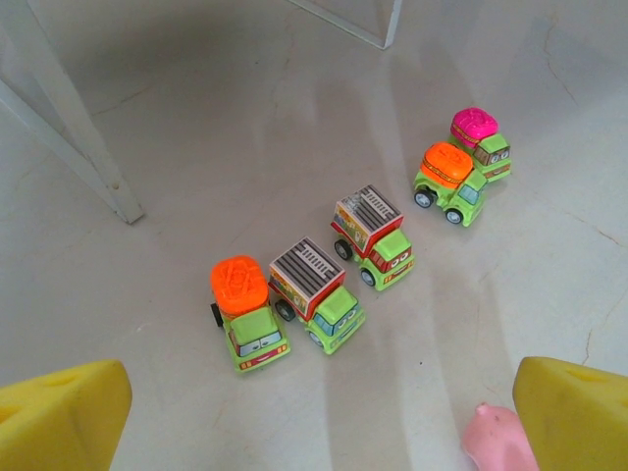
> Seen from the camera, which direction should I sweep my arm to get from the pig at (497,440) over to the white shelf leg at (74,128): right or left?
left
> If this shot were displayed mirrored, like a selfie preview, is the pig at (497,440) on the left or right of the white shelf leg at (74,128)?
left
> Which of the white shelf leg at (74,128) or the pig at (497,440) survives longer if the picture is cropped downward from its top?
the pig
